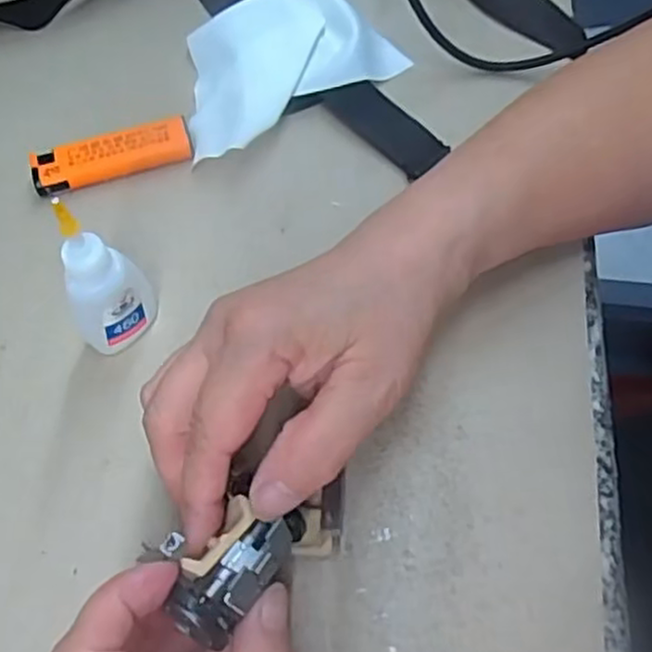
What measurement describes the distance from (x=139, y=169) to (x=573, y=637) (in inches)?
10.81

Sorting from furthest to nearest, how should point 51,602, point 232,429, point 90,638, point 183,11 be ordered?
point 183,11, point 51,602, point 232,429, point 90,638

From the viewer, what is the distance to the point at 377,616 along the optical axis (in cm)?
26.2

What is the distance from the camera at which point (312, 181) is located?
35.2cm

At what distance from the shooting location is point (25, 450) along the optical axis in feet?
0.959

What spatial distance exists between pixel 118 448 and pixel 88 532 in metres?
0.034

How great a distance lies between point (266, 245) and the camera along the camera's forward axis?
1.116 ft

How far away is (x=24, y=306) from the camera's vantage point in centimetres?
32.1

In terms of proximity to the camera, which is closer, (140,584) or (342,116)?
(140,584)

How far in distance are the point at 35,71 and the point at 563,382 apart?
0.326 meters

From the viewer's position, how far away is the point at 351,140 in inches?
14.27

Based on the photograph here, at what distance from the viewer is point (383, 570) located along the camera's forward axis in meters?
0.270

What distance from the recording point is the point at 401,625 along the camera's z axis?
0.261 meters

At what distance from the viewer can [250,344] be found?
0.224 m

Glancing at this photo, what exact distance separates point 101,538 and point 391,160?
0.217 m

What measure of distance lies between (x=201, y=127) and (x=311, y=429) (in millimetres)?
202

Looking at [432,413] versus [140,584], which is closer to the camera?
[140,584]

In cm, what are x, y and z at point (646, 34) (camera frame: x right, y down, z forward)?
(14.3, -13.1, 33.2)

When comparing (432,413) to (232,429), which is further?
(432,413)

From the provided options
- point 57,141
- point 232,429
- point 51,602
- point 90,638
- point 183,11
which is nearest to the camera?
point 90,638

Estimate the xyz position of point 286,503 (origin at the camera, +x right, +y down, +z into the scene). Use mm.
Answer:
(-13, 55, 226)

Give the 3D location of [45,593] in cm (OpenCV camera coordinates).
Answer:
(-10.6, 10.0, 26.8)

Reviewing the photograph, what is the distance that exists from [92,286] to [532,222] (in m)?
0.173
